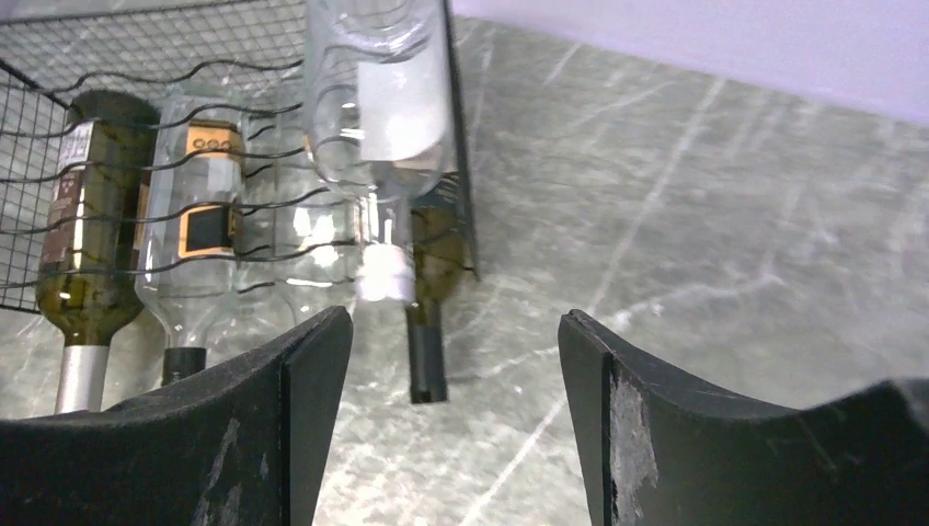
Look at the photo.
If the gripper were directly over the wine bottle at (185, 293) but should be over the dark bottle at (439, 251), which way should it shift to correct the error, right or left? Format: JSON
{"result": "right"}
Suppose the dark bottle at (439, 251) is to be moved into the wine bottle at (185, 293)'s column of the photo. Is the needed shift toward the right? Format: JSON
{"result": "no"}
